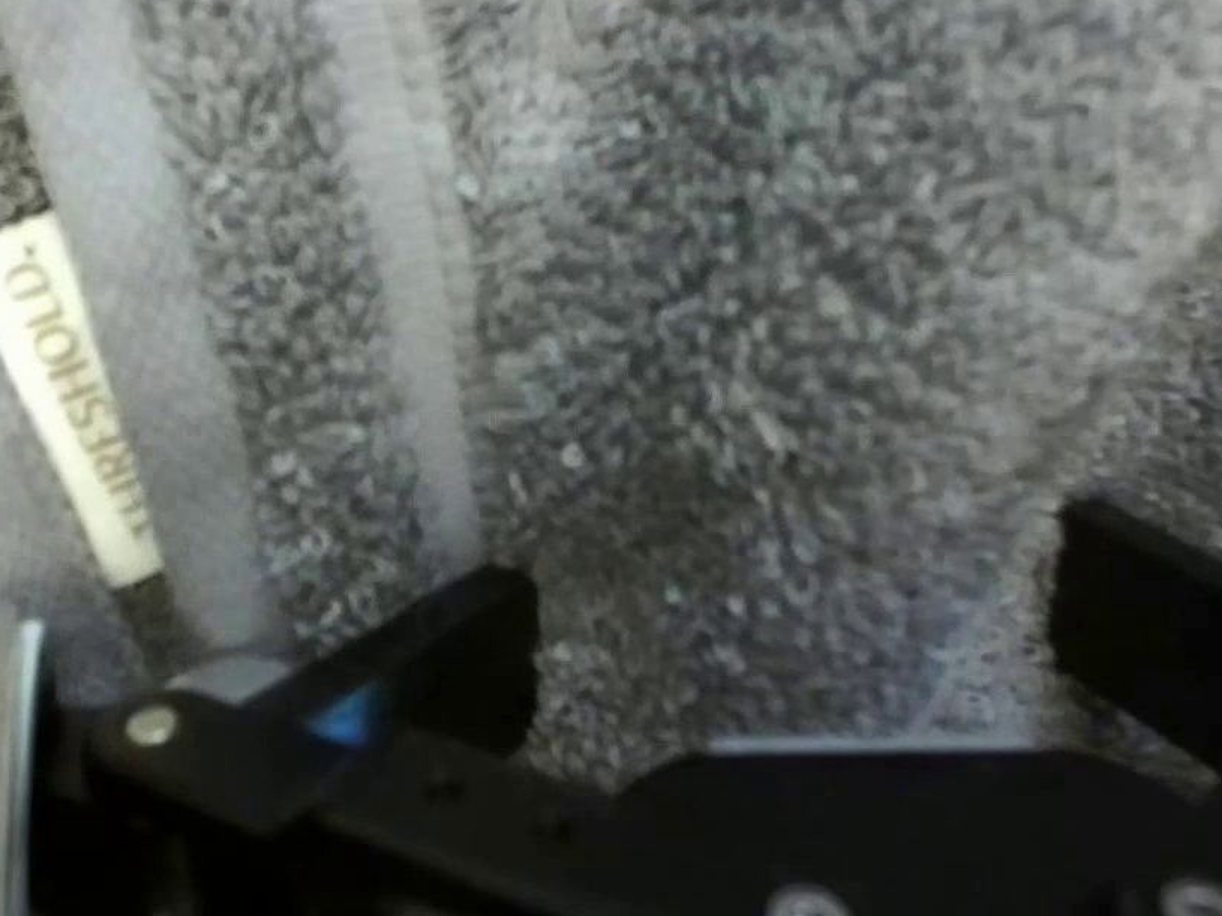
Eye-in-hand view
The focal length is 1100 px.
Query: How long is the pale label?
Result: 4.1 centimetres
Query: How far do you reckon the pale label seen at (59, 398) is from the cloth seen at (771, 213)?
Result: 7.8 centimetres
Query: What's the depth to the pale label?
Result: 11.6 centimetres
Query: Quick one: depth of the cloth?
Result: 11.8 centimetres
